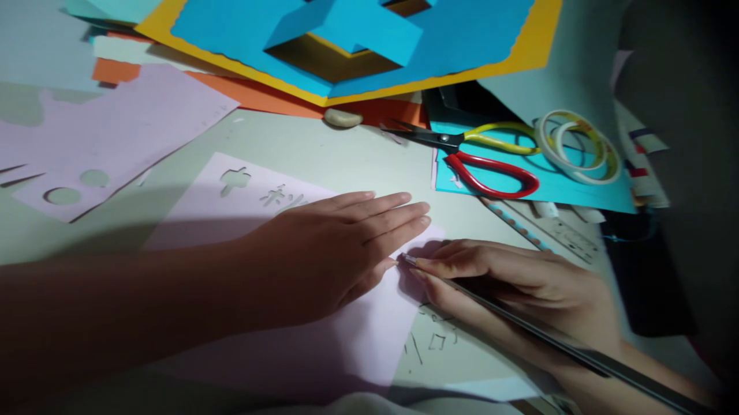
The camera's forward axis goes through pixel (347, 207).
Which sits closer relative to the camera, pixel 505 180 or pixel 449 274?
pixel 449 274

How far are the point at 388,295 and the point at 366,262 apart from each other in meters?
0.059

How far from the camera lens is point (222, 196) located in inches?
5.46

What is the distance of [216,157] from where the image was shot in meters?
0.141

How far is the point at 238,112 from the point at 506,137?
26.1 centimetres

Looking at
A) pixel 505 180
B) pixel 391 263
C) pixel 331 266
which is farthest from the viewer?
pixel 505 180

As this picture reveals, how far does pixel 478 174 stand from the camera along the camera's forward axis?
17.6 cm

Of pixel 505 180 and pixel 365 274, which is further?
pixel 505 180

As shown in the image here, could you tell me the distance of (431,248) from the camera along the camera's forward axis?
15.6 cm

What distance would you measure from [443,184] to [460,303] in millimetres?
126

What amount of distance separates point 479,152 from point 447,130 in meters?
0.045

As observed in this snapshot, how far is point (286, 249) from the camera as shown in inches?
4.13

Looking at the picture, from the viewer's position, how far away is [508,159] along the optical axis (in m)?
0.182

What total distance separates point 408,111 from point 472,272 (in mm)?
208

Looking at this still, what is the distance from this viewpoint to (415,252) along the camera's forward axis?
153mm

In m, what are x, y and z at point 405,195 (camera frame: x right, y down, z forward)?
(0.049, -0.013, 0.153)

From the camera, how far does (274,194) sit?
0.476 feet

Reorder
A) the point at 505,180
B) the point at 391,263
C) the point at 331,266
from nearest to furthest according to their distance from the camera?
the point at 331,266 → the point at 391,263 → the point at 505,180

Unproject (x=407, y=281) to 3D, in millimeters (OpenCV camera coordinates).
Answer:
(50, 81, 148)

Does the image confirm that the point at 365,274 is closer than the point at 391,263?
Yes

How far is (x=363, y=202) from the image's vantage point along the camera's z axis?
143mm

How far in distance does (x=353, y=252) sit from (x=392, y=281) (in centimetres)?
6.4

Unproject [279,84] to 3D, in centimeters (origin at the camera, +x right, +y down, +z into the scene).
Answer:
(-6.1, -14.6, 16.0)
